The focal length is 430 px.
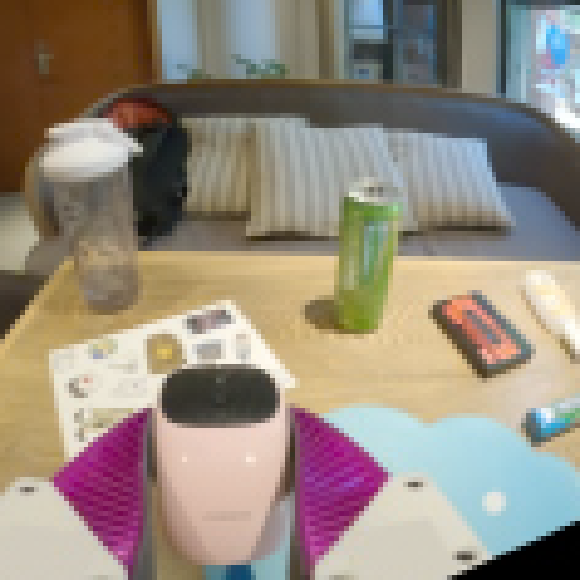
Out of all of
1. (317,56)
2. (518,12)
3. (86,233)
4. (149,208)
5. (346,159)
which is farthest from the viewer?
(317,56)

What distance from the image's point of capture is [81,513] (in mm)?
83

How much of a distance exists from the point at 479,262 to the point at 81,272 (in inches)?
20.94

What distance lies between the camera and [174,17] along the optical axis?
2308 millimetres

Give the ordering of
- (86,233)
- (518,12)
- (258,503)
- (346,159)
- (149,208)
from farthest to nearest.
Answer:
(518,12) > (346,159) > (149,208) > (86,233) > (258,503)

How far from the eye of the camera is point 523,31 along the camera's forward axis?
174.6 centimetres

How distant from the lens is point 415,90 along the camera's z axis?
1362mm

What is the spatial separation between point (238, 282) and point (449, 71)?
2557mm

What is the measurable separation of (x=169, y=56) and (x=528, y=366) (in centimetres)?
277.8

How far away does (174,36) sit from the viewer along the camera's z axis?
2377 millimetres

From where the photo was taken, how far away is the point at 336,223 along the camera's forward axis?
1.114m

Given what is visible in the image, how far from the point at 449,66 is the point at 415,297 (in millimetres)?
2500

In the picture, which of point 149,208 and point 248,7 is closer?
point 149,208

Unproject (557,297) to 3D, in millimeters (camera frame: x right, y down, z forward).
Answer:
(358, 19, 483)

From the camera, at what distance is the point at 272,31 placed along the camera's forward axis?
240.2 centimetres

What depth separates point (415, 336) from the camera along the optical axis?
1.501 feet

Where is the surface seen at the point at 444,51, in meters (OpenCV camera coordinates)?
(1.060, -1.461, 2.311)

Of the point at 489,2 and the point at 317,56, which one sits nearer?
the point at 489,2

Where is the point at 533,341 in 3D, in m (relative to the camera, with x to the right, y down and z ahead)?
(0.291, 0.066, 0.445)

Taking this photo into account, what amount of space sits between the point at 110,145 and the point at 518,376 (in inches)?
19.16

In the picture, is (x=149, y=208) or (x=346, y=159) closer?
(x=149, y=208)

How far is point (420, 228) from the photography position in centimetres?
112.5

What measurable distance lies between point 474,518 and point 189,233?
98.5 cm
